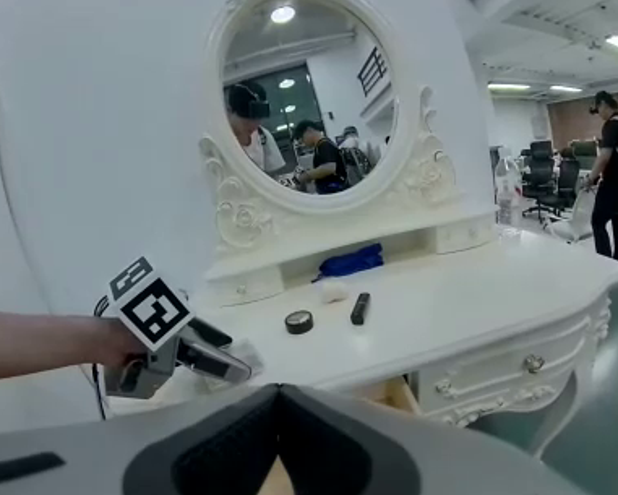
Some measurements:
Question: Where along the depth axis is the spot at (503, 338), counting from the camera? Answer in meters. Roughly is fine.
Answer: 0.28

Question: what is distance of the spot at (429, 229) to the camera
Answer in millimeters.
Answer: 592

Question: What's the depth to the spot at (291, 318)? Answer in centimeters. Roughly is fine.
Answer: 41

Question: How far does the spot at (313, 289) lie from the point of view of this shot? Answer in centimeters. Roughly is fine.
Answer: 56

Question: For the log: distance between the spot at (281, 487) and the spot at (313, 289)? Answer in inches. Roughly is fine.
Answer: 15

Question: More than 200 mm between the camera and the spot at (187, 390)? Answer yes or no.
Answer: yes

